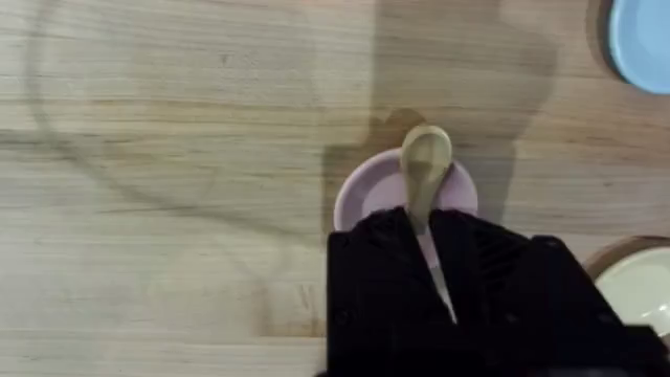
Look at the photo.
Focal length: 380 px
Going straight from the point at column 103, row 111 to the blue plate seen at column 641, row 42 covers 26.4 centimeters.
The distance separating the spoon seen at column 426, row 168 and the point at column 237, row 70 is roughly 10.5 centimeters.
From the lens, the blue plate seen at column 641, row 42 is about 18.2 centimeters away.
The pink plate seen at column 366, row 194 appears at a camera distance of 21.0 centimeters.
In this image, the depth of the spoon seen at column 426, row 168 is roughly 19.2 centimeters.
Between the pink plate seen at column 366, row 194 and the point at column 53, row 333, the distance is 22.6 centimeters.
The distance between the lens and the point at column 255, row 120 is 19.5 centimeters.
